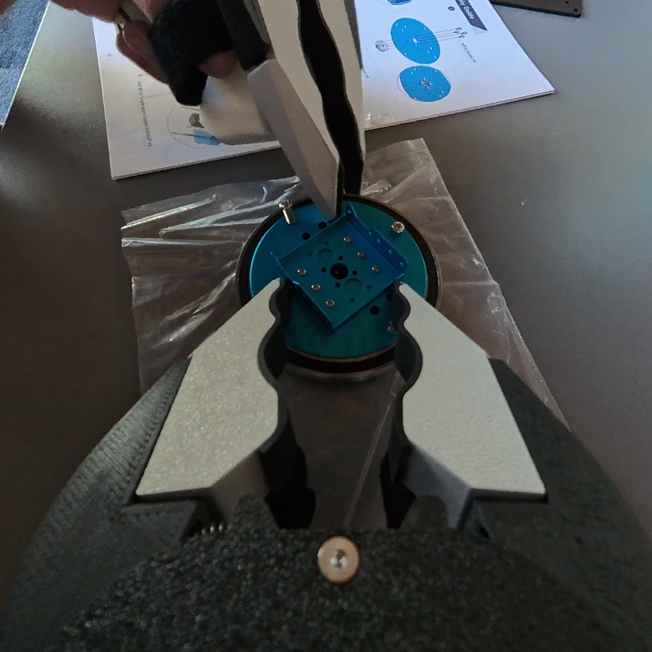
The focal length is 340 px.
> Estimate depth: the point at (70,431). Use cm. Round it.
Approx. 15 cm
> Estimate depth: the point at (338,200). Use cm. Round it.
Approx. 16 cm
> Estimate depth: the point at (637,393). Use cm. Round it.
Approx. 15 cm
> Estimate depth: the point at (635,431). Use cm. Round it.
Approx. 15 cm
